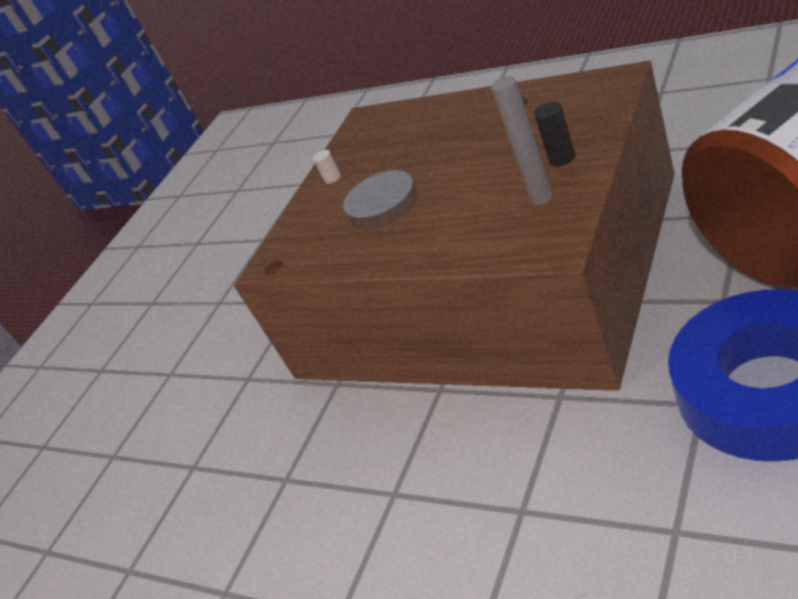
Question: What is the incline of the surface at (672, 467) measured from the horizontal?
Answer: 0 degrees.

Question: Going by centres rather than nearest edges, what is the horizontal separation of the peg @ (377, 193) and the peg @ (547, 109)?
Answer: 3 inches.

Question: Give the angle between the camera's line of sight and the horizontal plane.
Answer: 37 degrees.

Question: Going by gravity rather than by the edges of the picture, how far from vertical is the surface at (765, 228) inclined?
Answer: 0 degrees.

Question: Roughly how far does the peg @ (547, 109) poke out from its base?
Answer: 1 inch.

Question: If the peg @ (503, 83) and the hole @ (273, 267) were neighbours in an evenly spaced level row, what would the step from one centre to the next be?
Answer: 5 inches.

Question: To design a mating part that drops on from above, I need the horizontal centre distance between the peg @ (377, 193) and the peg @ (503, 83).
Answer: 3 inches.

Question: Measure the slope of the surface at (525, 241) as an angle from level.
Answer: 0 degrees.

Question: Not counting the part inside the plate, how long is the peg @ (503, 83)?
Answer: 2 inches.

